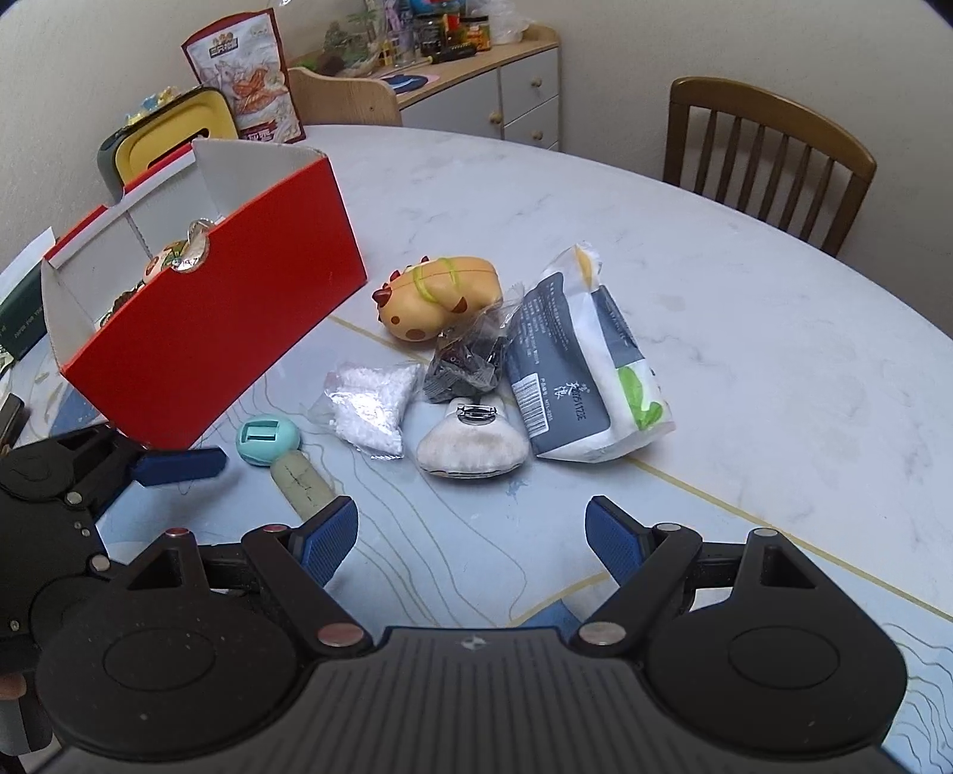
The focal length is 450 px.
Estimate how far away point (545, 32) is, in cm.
74.7
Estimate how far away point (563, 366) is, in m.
0.22
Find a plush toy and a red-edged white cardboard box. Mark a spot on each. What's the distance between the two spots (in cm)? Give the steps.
Plush toy: pixel (438, 294), depth ≈ 24.8 cm
Red-edged white cardboard box: pixel (186, 345), depth ≈ 22.2 cm
Offset in the image plane ≈ 15.0 cm
Depth offset = 24.8 - 22.2 = 2.6 cm
Straight-line distance = √(offset in the image plane² + depth offset²) = √(15.0² + 2.6²) = 15.2 cm
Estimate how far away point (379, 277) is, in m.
0.33
